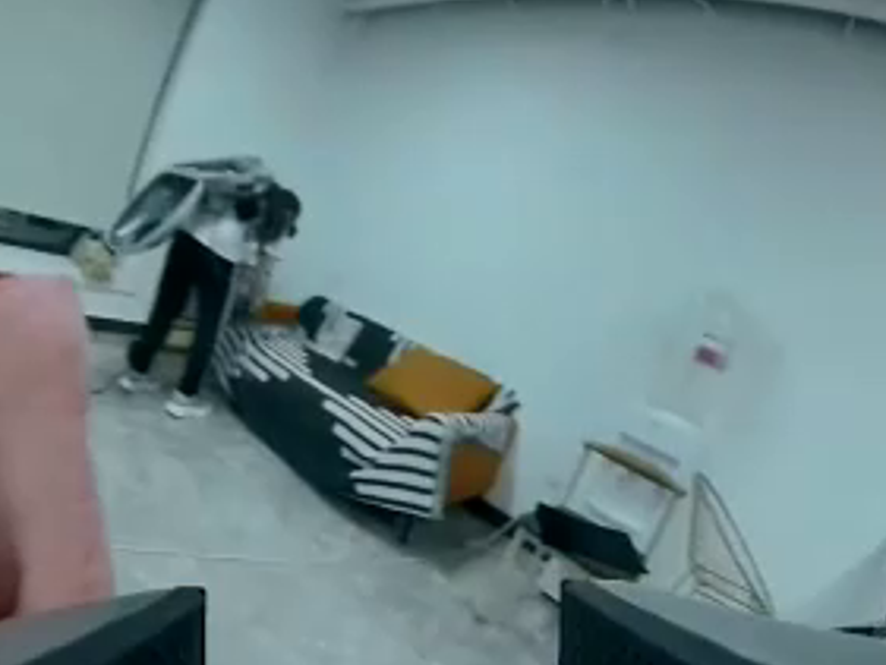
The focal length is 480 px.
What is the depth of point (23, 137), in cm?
219.6
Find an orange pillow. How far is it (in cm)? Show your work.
Pixel: (424, 379)
Edge pixels: (385, 367), (481, 408)
Span in pixels = √((481 − 385)² + (408 − 367)²) = 104 px
Real span ≈ 51.4 cm
Depth = focal length × real span / span in pixels = 480 × 51.4 / 104 = 237.2 cm
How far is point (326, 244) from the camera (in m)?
3.119
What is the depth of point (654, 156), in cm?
189.9
